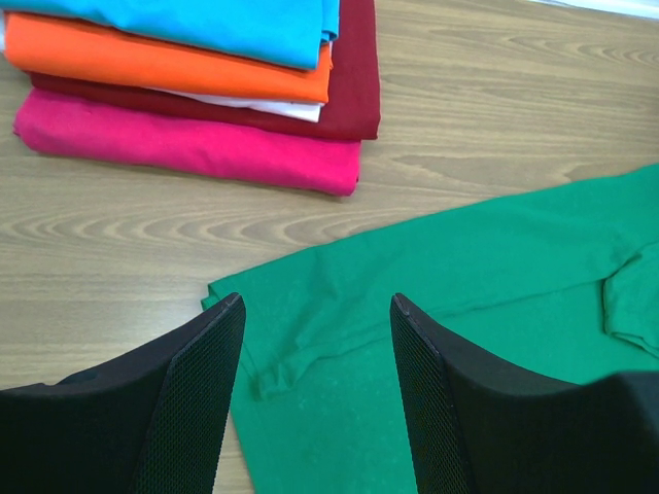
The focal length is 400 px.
**Where does the large green cotton t-shirt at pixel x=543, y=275 sit laterally compared with the fingertips, in centimetres? Answer in a sentence.**
Compared with the fingertips, the large green cotton t-shirt sits off to the side by 20.4cm to the right.

**how far in front of the tool tip is the large green cotton t-shirt, along the approach
In centimetres, please. Answer in a sentence.**
The fingertips would draw even with the large green cotton t-shirt after a forward move of 14.2cm.

